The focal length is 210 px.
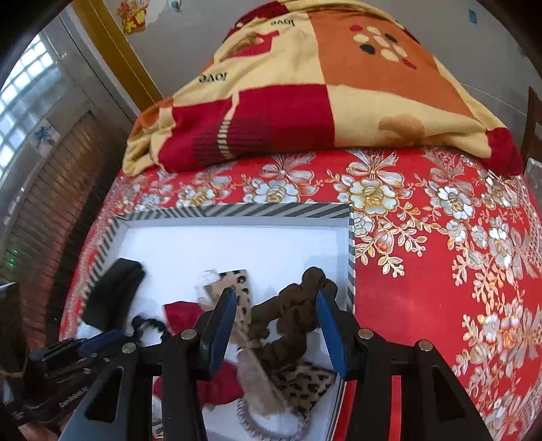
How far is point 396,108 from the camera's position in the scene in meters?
0.183

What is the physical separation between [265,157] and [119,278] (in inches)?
9.68

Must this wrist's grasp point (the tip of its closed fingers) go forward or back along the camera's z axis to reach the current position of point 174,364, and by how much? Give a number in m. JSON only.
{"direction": "back", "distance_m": 0.072}

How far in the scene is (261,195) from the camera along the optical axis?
235 mm

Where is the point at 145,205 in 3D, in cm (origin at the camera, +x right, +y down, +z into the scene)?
(-21.1, -5.9, 29.7)

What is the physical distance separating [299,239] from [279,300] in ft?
0.206

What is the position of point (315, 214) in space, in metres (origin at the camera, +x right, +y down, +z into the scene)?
(0.037, -0.023, 0.180)

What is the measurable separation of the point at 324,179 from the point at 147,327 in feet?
0.860

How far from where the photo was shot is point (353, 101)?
198 millimetres

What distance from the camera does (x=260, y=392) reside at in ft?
0.386

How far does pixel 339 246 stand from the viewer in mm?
180

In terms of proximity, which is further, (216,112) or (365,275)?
(216,112)

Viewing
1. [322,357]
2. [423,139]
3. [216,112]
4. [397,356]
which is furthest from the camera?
[216,112]

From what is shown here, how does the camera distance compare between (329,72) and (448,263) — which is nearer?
(448,263)

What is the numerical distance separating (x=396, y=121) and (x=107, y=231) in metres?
0.416

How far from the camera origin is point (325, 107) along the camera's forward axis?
0.678ft

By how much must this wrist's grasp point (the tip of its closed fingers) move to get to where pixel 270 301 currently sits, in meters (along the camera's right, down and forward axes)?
(-0.003, 0.011, 0.030)

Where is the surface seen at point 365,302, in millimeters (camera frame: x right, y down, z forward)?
(77, 51, 156)

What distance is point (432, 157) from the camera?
0.198 metres

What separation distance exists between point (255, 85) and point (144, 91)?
20.99 inches

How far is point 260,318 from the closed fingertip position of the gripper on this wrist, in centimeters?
3.4

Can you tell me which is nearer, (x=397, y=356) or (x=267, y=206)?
(x=397, y=356)

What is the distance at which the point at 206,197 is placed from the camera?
0.259 m

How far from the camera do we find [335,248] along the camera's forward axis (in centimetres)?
18.1

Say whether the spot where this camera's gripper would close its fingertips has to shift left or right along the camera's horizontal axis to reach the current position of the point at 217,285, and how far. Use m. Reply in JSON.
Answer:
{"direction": "left", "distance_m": 0.045}

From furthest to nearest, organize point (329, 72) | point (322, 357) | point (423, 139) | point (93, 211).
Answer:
point (93, 211) > point (329, 72) > point (423, 139) > point (322, 357)

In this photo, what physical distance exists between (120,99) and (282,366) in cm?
78.0
